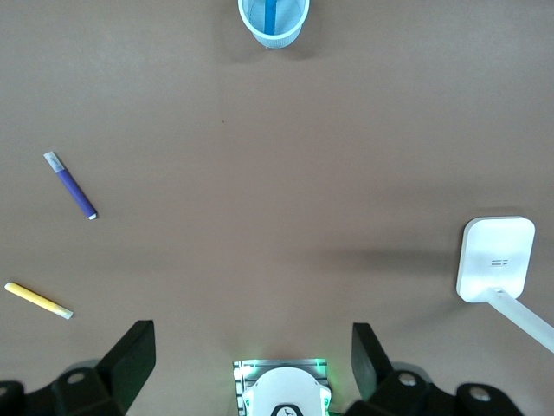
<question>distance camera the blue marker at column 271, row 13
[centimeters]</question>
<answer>45.7 cm</answer>
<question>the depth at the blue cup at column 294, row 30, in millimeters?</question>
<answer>429 mm</answer>
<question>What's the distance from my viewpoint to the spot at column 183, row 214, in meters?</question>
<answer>0.605 m</answer>
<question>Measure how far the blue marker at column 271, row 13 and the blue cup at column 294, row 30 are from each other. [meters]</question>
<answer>0.057 m</answer>
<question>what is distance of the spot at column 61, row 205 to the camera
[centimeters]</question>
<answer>60.2 cm</answer>
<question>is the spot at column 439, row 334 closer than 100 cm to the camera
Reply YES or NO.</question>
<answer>YES</answer>
